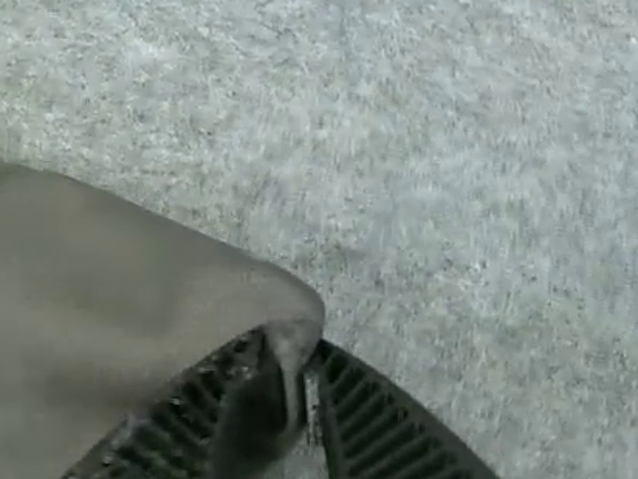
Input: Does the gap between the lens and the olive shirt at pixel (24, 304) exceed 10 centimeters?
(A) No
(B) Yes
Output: (B) Yes
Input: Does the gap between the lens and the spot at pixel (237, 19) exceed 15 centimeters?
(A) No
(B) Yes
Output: (B) Yes
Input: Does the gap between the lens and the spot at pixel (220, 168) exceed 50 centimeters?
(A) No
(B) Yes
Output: (A) No
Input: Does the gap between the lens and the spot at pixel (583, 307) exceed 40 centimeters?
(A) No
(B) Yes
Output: (A) No
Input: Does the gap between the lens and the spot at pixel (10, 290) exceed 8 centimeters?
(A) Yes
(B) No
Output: (A) Yes
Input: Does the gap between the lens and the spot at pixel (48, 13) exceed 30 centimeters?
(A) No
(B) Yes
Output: (A) No
